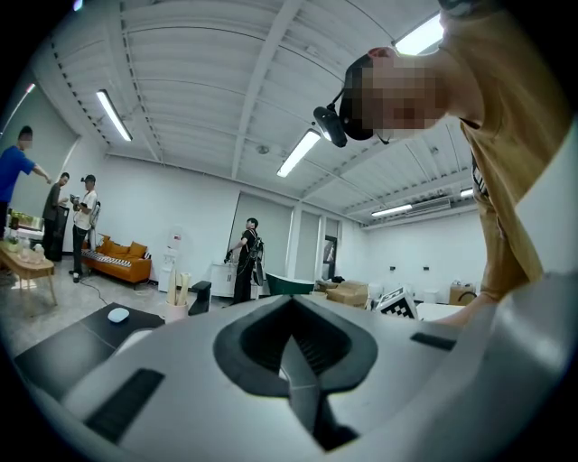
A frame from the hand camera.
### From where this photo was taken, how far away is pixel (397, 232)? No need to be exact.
397 cm, roughly.

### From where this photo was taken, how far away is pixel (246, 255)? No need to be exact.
218 cm, roughly.

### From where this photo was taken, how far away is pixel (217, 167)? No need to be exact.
281 cm, roughly.

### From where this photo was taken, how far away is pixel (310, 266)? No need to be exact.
393 cm, roughly.

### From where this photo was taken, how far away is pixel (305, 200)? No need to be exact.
383 cm, roughly.

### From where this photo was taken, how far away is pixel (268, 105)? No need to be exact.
138 cm, roughly.

